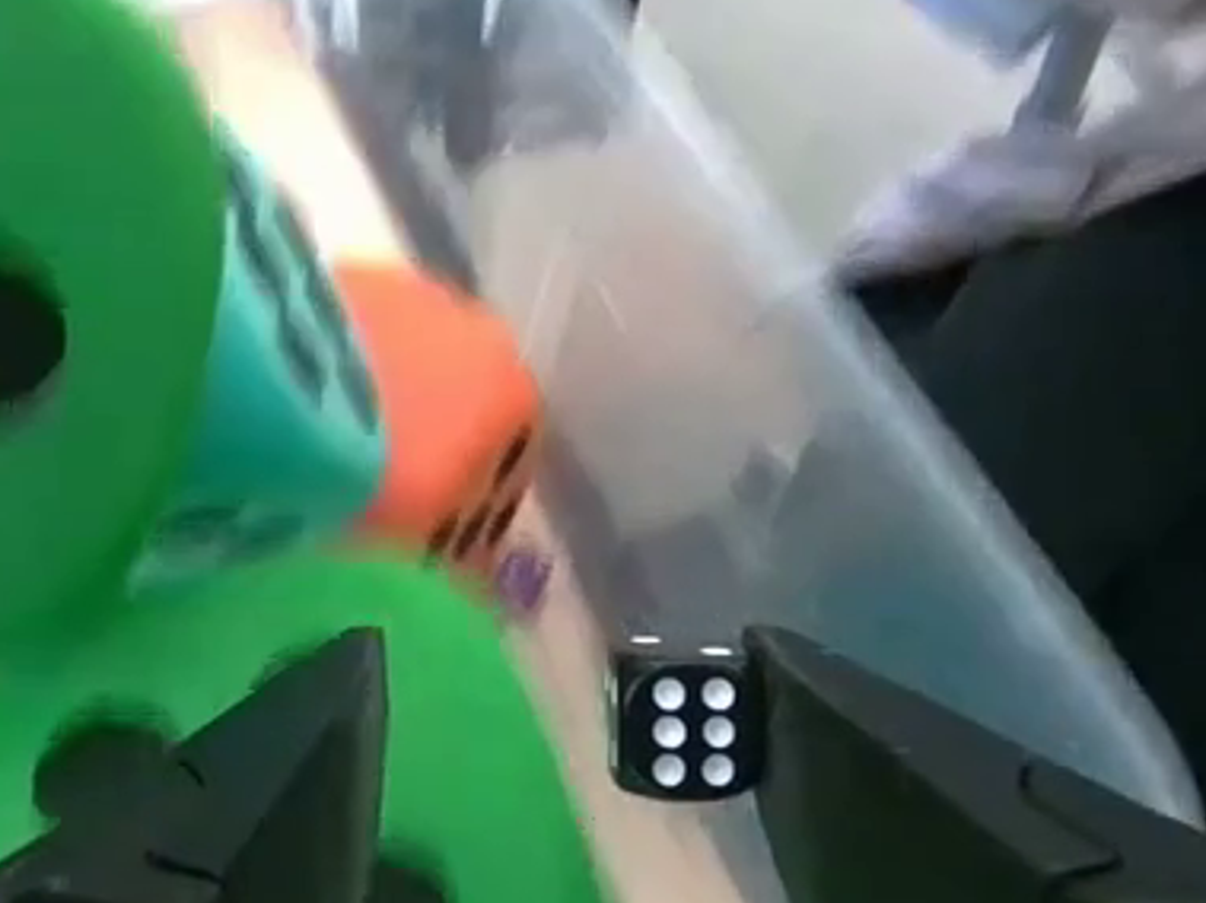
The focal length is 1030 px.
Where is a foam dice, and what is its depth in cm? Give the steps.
Position in the image: (682, 691)
Endpoints: (687, 647), (687, 799)
Size in the image = 799 - 647 = 152 px
Actual size: about 1.5 cm
Depth = focal length * actual size / size in the image = 1030 * 1.5 / 152 = 10.2 cm
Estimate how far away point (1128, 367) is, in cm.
58.4
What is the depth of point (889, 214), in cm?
74.5
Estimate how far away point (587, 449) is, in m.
0.280
